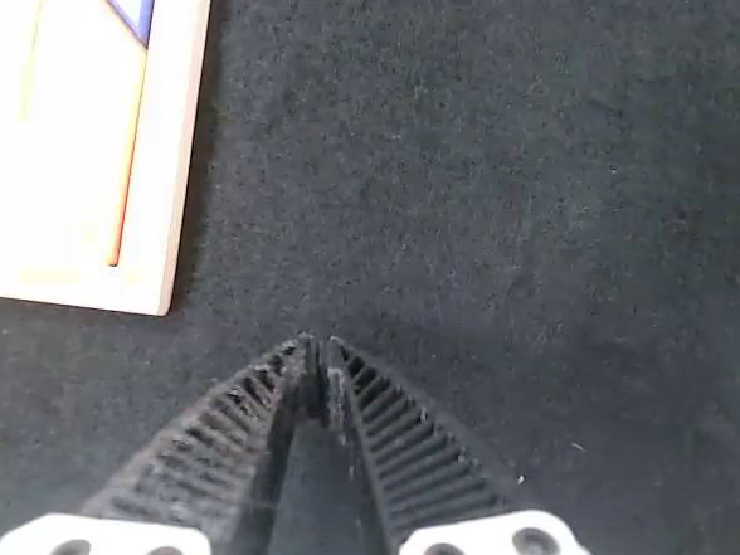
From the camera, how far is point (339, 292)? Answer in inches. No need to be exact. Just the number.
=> 6
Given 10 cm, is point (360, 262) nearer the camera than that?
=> Nope
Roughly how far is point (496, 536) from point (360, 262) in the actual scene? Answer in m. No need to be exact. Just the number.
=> 0.08
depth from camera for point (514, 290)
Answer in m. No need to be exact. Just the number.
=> 0.15
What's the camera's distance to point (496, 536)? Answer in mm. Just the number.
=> 76
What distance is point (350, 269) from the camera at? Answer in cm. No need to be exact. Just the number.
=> 14
